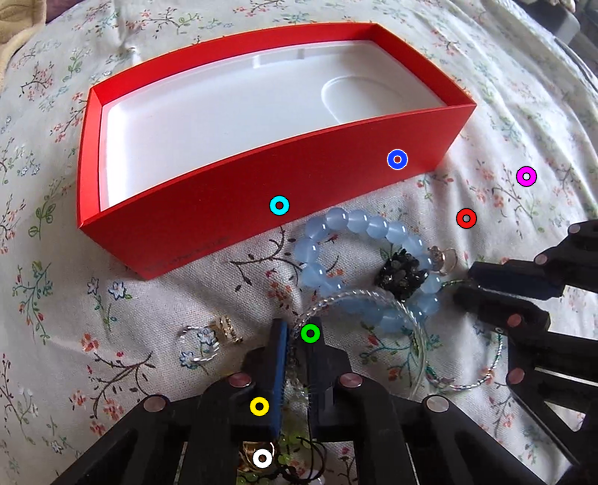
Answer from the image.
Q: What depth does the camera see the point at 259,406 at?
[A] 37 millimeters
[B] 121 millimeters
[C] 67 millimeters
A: [C] 67 millimeters
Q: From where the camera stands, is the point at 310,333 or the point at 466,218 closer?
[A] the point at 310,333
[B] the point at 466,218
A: [A] the point at 310,333
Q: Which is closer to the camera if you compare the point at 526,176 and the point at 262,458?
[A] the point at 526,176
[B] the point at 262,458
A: [B] the point at 262,458
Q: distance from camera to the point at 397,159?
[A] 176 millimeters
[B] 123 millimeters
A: [B] 123 millimeters
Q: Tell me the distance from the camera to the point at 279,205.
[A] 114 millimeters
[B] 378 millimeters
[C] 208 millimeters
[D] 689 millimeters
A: [A] 114 millimeters
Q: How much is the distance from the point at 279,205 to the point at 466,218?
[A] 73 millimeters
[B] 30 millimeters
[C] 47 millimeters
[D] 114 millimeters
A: [D] 114 millimeters
